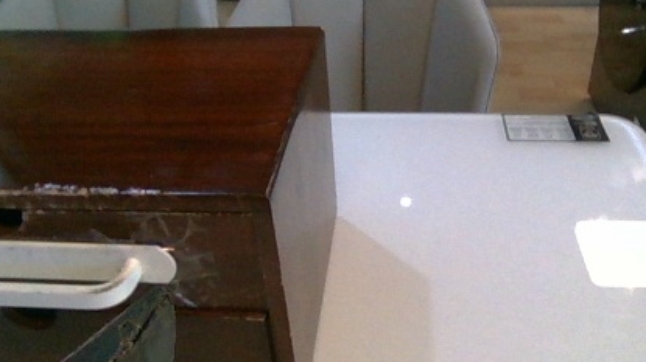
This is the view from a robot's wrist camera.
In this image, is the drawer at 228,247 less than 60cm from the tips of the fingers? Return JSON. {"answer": true}
